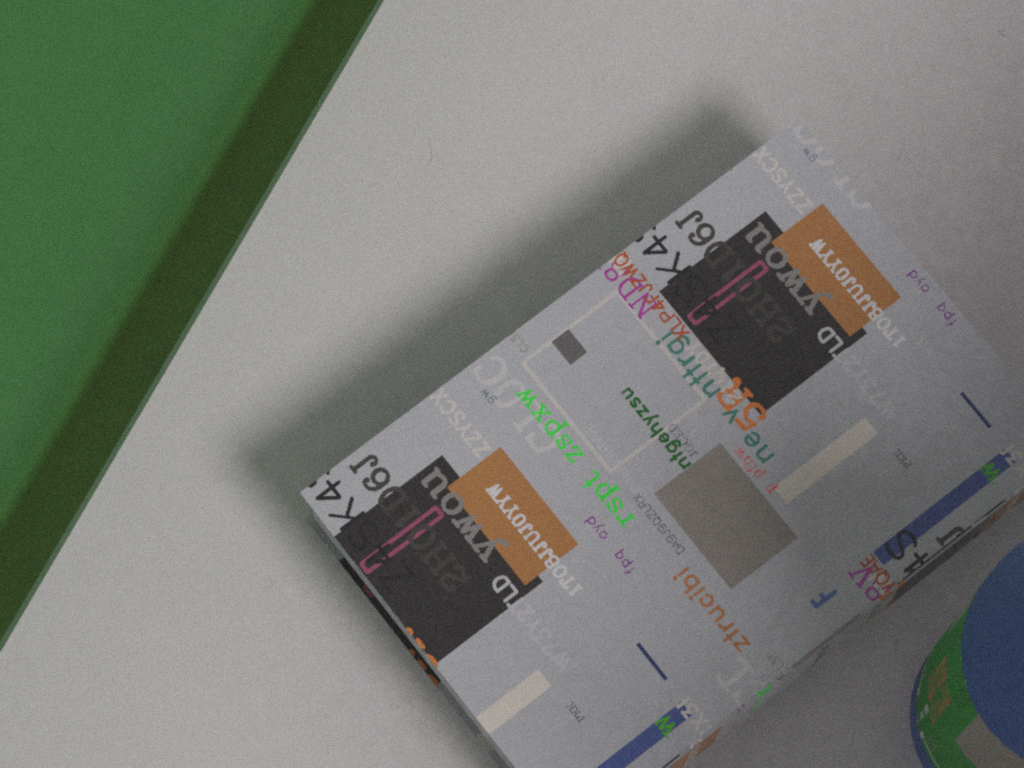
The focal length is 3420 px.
Prompt: How far away does the point at column 913, row 224 sit from the point where this was shot?
Response: The depth at the point at column 913, row 224 is 96.9 centimeters.

Prompt: Estimate how far from the lens the point at column 497, row 483 is.
Response: Looking through the camera, the point at column 497, row 483 is about 91.4 centimeters away.

Prompt: Kindly provide the distance between the point at column 913, row 224 and the point at column 677, row 707.
Response: The point at column 677, row 707 lies at a distance from the point at column 913, row 224 of about 16.4 centimeters.

Prompt: Give the depth of the point at column 497, row 673 relative to the camera.
Response: From the viewpoint of this photo, the point at column 497, row 673 is 90.1 centimeters away.

Prompt: If I'm looking through this camera, how far away is the point at column 703, row 21?
Response: Along the camera's viewing axis, the point at column 703, row 21 is 98.4 centimeters out.

Prompt: What depth would a depth sensor at the camera report for the point at column 39, row 648?
Response: The depth of the point at column 39, row 648 is 93.6 centimeters.

